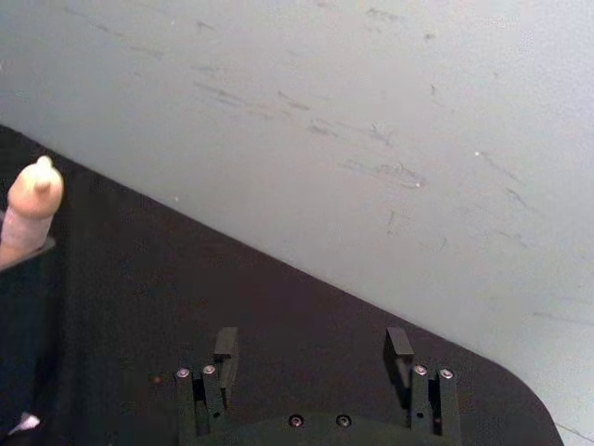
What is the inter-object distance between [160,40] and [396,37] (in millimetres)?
256

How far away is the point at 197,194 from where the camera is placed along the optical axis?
0.46m

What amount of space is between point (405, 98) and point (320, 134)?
0.09 m

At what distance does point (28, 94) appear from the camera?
0.48 metres

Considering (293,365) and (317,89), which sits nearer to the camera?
(293,365)

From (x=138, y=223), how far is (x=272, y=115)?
19.3cm

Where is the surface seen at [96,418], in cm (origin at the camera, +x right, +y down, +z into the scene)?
(-12.9, 12.7, 23.5)

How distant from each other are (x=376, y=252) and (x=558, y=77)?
237 mm

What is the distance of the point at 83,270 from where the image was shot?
1.069ft

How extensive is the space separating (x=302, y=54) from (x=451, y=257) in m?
0.27

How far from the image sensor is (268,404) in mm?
282

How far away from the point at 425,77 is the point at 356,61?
0.222ft

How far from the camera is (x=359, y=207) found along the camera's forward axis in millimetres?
410

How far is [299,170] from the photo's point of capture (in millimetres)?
414

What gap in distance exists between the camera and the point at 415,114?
360 mm

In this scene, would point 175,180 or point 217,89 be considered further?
point 175,180

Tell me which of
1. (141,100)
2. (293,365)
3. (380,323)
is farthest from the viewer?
(141,100)

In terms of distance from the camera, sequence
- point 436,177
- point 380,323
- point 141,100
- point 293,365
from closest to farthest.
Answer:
point 293,365 < point 436,177 < point 380,323 < point 141,100

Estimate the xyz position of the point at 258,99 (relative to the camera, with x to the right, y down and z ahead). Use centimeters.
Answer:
(-4.0, -13.5, 39.8)

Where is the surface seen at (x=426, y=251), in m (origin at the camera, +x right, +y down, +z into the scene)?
(0.147, 0.031, 0.408)

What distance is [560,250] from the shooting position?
0.37 meters

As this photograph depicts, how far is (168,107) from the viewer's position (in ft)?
1.41

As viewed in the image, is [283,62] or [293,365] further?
[283,62]
